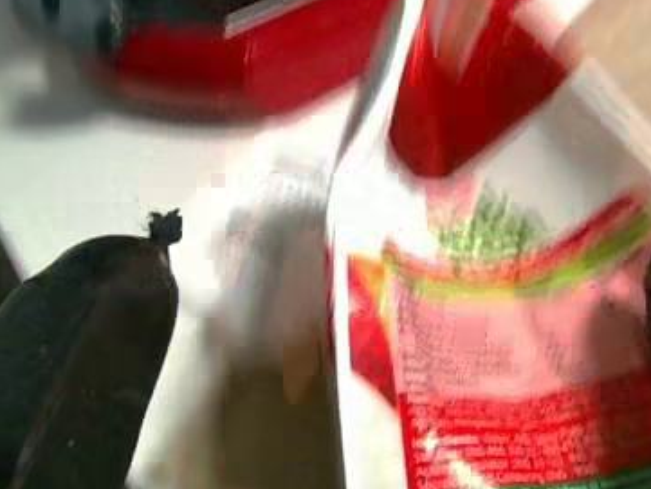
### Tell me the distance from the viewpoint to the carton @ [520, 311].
about 11.9 cm

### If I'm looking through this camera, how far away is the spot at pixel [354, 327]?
about 11.2 cm

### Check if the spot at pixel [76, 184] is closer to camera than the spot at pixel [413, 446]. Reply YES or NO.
NO

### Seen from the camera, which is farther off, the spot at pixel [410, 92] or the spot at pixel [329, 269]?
the spot at pixel [410, 92]

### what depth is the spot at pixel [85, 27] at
about 28.6 cm

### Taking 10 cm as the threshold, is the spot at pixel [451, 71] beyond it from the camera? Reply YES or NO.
YES

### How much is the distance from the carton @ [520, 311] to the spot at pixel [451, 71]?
about 5.4 cm

